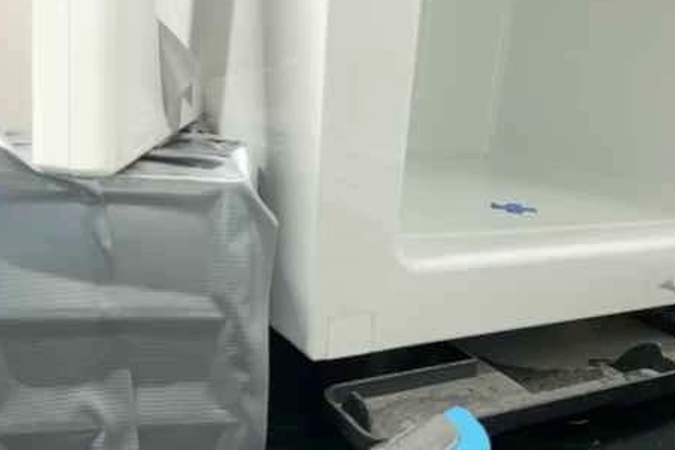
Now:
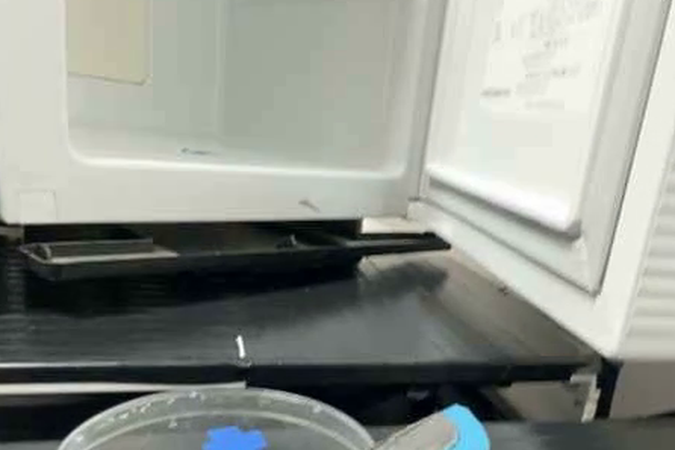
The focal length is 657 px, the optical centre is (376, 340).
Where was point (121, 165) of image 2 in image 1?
[456, 266]
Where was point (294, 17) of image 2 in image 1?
[618, 4]
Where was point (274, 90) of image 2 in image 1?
[576, 101]
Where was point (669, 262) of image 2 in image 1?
out of view
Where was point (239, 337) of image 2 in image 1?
out of view
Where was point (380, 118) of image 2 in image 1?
out of view
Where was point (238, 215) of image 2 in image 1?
[583, 312]
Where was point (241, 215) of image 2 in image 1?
[587, 312]
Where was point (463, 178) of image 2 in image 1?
out of view
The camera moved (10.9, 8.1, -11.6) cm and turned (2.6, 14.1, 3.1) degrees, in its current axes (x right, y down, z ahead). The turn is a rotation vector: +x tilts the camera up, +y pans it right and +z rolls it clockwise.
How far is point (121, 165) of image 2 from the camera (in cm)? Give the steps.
Same point in image 1: (456, 266)
Lens distortion: small
Corrected for the turn = (456, 266) rotated by (-2.6, -14.1, -3.1) degrees = (290, 296)
Disparity in x = 290 - 121 = 169 px
Pixels from centre = 290 - 376 = -86 px
Depth = (focal length * move right - pixels from centre * move ahead) / disparity = (657 * 10.9 - (-86) * (-11.6)) / 169 = (7161.3 - 997.6) / 169 = 6163.7 / 169 = 36.5 cm
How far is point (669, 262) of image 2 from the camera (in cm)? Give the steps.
Same point in image 1: out of view, so can't triangulate
Depth by eye ≈ 24.2 cm
